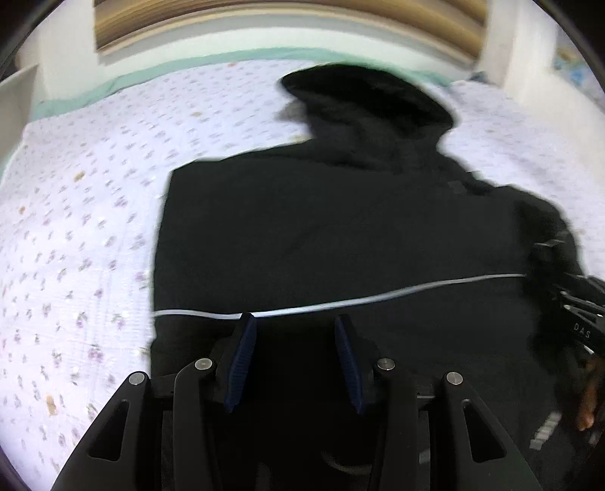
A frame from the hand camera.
Quick one: depth of the spot at pixel <353, 356>? Round it.
8 cm
Which is farther out, the spot at pixel <343, 116> or the spot at pixel <331, 366>?
the spot at pixel <343, 116>
Check which of the spot at pixel <365, 227> and the spot at pixel <481, 154> is farther from the camera.
the spot at pixel <481, 154>
Checking: how far is the spot at pixel <353, 356> from the spot at pixel <343, 116>? Round it.
29 cm
